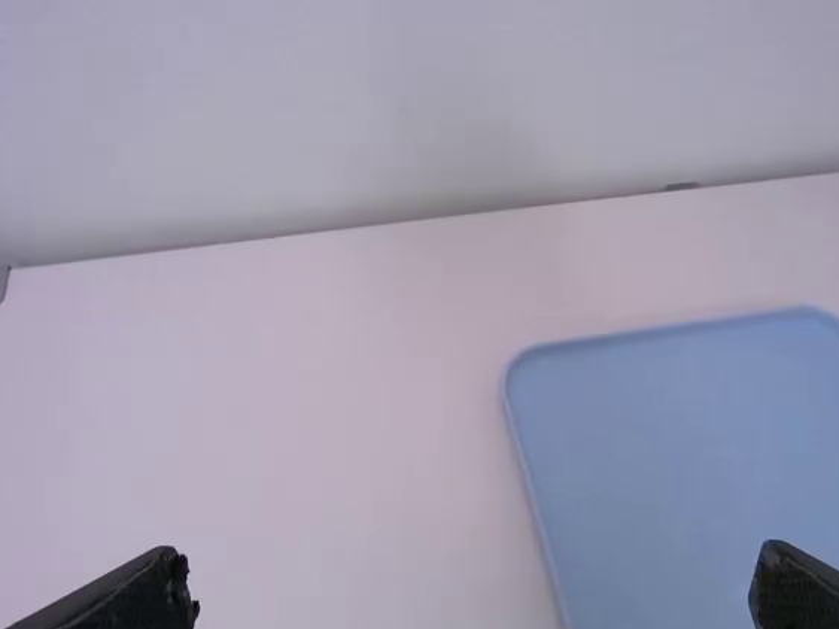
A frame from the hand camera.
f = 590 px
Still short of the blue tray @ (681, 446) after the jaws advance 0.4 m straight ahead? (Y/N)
N
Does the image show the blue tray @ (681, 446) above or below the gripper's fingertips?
Above.
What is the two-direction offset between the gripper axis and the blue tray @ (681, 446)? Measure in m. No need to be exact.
0.14 m to the right, 0.14 m down.
